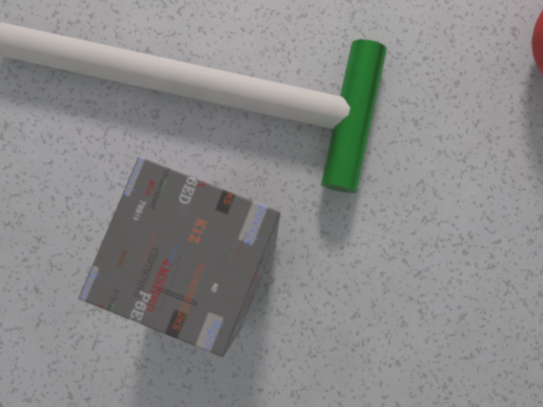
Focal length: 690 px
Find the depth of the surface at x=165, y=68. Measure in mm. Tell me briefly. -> Somewhere near 499mm.
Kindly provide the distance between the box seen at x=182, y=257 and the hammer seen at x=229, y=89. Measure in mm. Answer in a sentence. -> That's roughly 215mm.
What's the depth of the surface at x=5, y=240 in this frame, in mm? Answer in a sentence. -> I'd say 511mm.
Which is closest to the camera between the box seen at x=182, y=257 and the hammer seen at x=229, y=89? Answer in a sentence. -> The box is nearer.
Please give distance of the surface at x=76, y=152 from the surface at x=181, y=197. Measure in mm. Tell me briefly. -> ~233mm
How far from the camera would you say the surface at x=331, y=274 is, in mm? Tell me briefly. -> Maybe 508mm.
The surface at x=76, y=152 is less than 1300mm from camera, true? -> Yes
